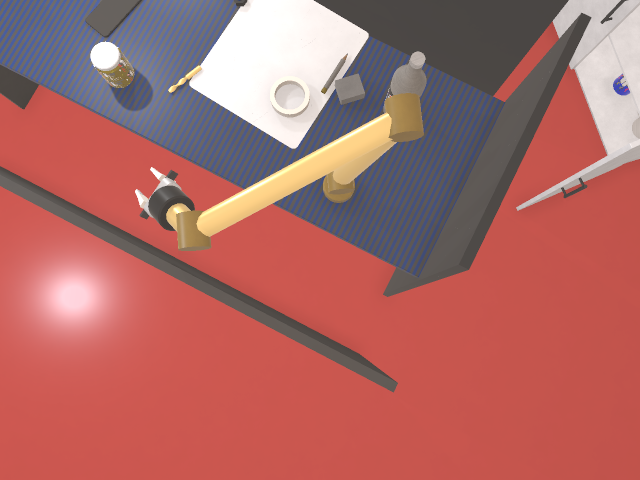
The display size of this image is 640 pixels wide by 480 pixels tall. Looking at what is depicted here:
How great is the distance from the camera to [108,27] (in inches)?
61.50

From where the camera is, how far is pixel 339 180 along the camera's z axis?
4.483ft

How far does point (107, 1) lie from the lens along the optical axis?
157.1 centimetres

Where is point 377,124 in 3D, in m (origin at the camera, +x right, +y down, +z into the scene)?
(0.095, -0.191, 1.012)

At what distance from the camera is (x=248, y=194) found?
3.493 feet

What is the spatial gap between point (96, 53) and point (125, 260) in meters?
1.000

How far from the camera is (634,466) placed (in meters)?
2.187

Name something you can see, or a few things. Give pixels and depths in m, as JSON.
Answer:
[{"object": "block", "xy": [349, 89], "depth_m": 1.517}]

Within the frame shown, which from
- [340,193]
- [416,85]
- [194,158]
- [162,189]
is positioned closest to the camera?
[162,189]

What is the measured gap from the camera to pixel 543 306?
2259mm

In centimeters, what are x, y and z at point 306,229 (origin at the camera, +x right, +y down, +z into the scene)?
(-5.1, -3.9, 229.1)

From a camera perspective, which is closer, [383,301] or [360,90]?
[360,90]

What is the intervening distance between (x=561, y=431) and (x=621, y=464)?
23.9 centimetres

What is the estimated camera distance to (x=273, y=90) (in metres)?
1.526

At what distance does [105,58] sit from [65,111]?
1027 mm

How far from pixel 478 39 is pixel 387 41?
393 millimetres

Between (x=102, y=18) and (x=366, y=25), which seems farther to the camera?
(x=366, y=25)

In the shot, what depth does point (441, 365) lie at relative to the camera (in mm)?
2229
